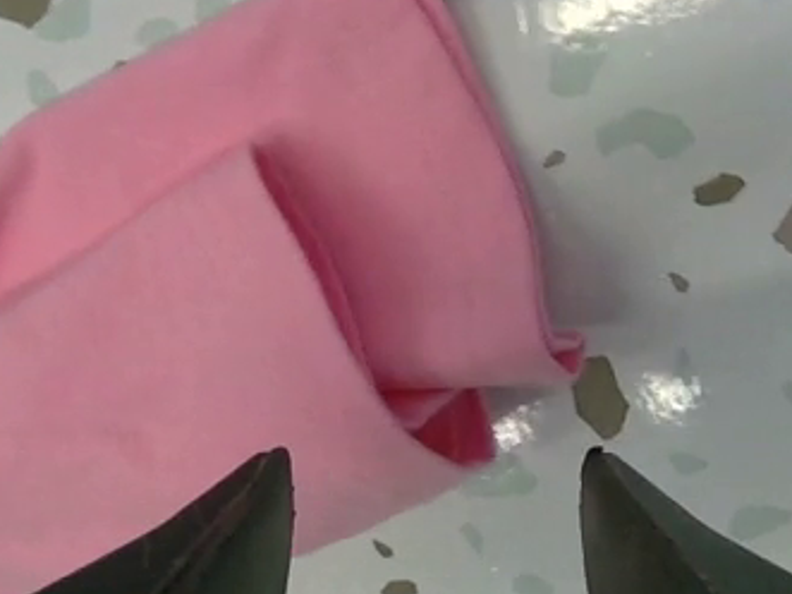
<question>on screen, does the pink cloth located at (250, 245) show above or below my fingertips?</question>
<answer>above</answer>
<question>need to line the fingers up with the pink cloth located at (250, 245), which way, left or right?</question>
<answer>left</answer>
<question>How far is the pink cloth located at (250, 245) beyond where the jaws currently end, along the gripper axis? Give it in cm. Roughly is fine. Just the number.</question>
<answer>7</answer>
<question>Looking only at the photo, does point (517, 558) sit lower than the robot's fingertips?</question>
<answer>yes</answer>
